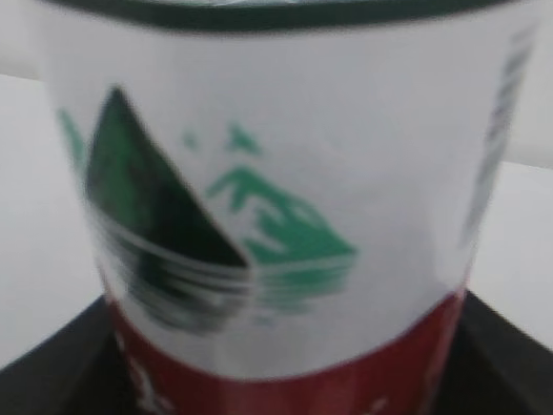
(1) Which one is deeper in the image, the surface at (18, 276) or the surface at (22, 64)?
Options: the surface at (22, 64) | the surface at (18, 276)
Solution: the surface at (22, 64)
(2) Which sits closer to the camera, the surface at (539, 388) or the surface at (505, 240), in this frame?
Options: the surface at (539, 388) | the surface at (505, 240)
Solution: the surface at (539, 388)
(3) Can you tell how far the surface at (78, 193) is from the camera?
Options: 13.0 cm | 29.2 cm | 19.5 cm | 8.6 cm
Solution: 29.2 cm
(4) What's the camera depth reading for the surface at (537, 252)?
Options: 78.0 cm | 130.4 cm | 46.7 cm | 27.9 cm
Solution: 27.9 cm
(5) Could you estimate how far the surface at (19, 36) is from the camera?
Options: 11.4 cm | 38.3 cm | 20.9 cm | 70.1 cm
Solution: 38.3 cm
